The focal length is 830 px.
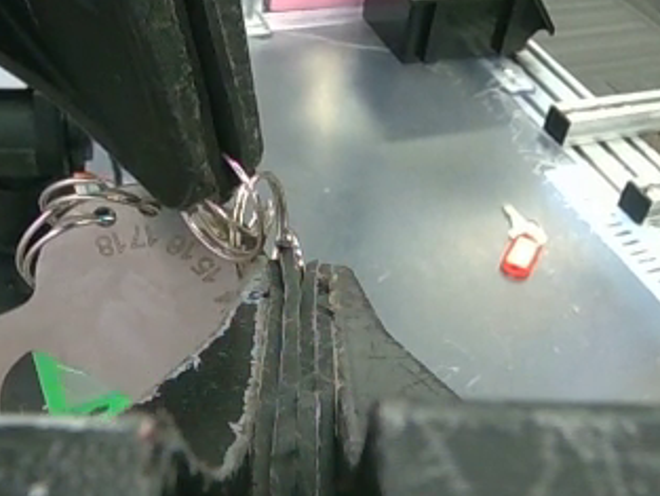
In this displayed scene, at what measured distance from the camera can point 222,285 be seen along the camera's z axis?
0.15 meters

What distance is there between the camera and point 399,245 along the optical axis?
24.68 inches

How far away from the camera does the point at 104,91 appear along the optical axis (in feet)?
0.43

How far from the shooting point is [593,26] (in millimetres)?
2734

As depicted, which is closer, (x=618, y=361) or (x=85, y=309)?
(x=85, y=309)

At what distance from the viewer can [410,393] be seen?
83 millimetres

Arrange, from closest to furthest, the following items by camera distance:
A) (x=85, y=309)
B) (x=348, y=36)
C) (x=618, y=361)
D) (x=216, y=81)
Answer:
(x=216, y=81) → (x=85, y=309) → (x=618, y=361) → (x=348, y=36)

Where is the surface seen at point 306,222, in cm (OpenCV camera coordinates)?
(-1.8, -2.0, 63.2)

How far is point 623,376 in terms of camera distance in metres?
0.56

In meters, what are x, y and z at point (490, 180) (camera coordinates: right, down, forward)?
(0.135, -0.058, 0.699)

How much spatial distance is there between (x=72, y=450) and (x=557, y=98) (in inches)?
32.59

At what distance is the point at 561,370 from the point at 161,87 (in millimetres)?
482

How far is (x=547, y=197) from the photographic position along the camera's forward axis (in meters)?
0.69

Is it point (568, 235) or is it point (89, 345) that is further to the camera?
point (568, 235)

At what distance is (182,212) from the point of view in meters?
0.14

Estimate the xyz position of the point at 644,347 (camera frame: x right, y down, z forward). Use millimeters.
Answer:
(217, 68, 582)

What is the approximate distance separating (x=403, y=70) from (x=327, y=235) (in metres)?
0.26

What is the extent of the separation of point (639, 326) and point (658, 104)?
0.28 meters

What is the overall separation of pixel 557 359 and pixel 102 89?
0.48m

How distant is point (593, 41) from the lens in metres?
2.64

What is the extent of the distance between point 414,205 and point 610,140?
0.753ft

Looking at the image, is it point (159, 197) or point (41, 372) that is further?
point (41, 372)

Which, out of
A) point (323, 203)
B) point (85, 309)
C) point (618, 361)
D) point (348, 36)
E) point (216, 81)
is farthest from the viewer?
point (348, 36)
